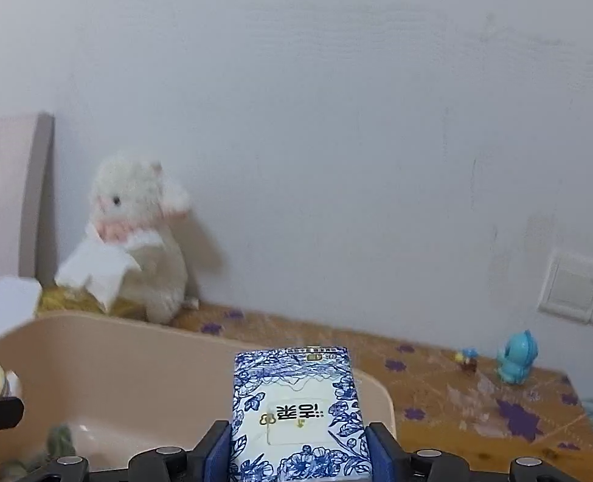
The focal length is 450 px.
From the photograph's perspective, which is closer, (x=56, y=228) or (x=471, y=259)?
(x=471, y=259)

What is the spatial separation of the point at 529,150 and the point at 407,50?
0.204m

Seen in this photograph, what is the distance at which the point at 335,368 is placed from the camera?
5.83 inches

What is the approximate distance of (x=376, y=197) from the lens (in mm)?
604

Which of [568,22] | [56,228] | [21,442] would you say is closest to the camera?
[21,442]

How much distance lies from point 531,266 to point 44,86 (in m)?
0.823

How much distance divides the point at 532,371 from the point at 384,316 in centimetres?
23.7

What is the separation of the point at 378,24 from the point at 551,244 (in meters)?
0.374

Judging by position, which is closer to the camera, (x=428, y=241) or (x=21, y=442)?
(x=21, y=442)

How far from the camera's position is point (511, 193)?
559mm

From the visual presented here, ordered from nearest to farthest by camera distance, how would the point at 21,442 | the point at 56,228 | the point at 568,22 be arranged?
the point at 21,442
the point at 568,22
the point at 56,228

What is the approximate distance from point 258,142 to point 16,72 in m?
0.496

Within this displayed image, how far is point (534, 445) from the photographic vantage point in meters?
0.413

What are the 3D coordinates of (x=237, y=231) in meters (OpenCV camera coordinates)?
(-0.085, -0.014, 0.659)

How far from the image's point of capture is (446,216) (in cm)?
58.7

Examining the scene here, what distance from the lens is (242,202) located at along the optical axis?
2.125ft

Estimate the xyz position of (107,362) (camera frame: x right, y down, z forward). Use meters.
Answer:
(-0.163, 0.099, 0.356)

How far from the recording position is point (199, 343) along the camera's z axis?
1.121 ft

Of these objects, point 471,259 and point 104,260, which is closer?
point 104,260

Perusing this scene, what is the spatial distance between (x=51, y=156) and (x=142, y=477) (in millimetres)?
764

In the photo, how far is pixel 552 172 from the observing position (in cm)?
53.9

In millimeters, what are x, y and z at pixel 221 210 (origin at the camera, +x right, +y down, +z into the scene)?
(-108, -46, 657)

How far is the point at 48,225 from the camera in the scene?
73.3 centimetres
